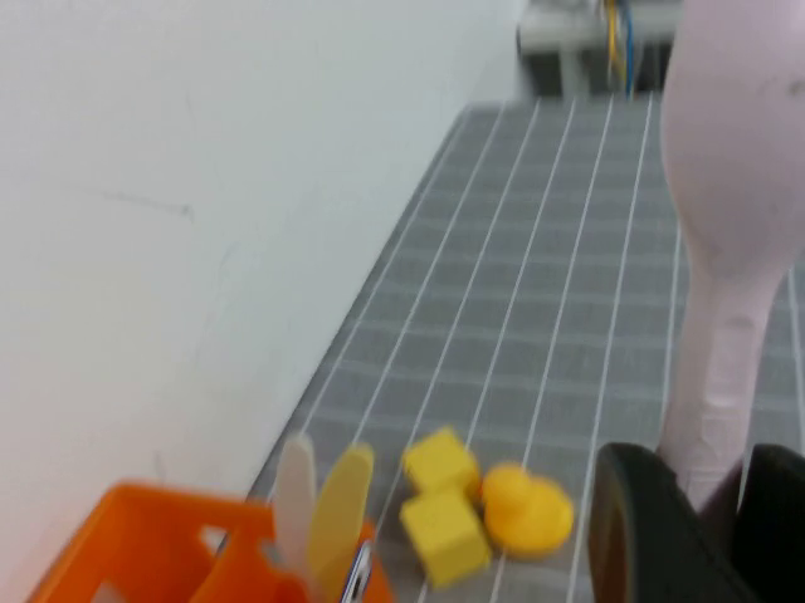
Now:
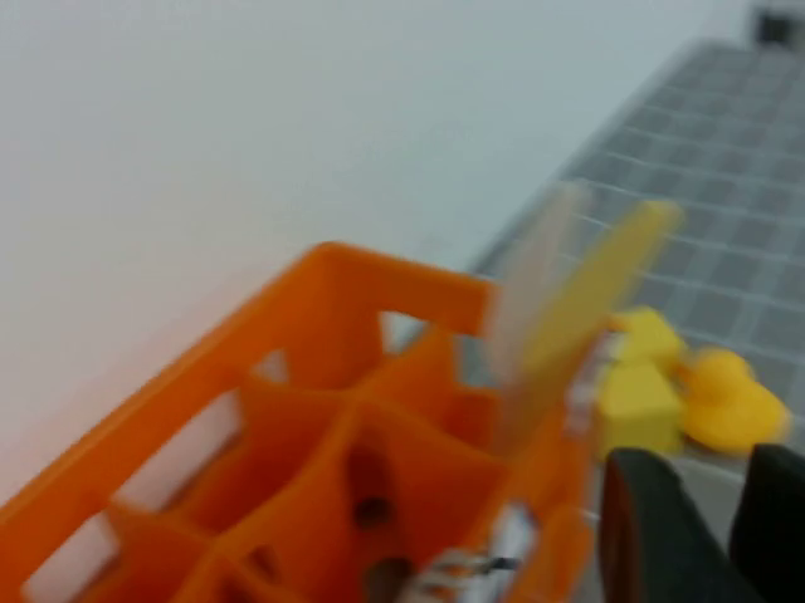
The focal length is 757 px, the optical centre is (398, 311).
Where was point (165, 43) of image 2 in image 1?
out of view
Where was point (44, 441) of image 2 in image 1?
out of view
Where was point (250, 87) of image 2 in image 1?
out of view
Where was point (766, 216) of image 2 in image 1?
[544, 294]
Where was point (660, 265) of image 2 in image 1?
[462, 366]
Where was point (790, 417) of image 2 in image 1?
[574, 503]
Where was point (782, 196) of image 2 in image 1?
[556, 270]
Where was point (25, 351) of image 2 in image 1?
out of view
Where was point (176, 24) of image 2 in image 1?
out of view
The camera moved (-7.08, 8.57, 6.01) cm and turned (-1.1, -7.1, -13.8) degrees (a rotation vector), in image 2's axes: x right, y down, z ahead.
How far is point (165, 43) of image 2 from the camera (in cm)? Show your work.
Match in image 1: out of view, so can't triangulate
Estimated depth ~ 24.1 cm
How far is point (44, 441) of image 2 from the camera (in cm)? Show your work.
Match in image 1: out of view, so can't triangulate
Estimated depth ~ 25.2 cm
